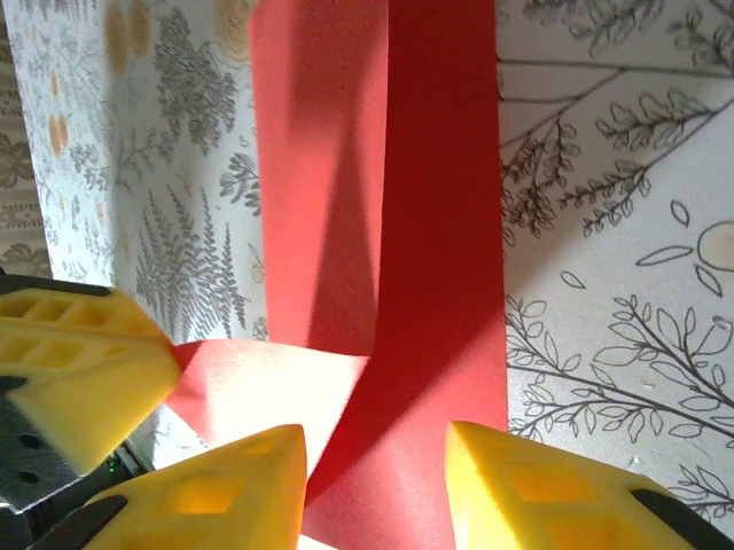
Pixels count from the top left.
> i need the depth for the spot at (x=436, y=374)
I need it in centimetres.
About 12.9 centimetres.
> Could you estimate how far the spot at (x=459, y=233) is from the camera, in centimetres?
About 11.5 centimetres.
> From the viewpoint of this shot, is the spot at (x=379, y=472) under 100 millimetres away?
No.
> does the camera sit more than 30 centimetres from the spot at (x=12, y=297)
No.
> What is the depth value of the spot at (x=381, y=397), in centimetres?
About 14.7 centimetres.
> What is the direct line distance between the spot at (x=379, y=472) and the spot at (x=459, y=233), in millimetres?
About 91 millimetres.
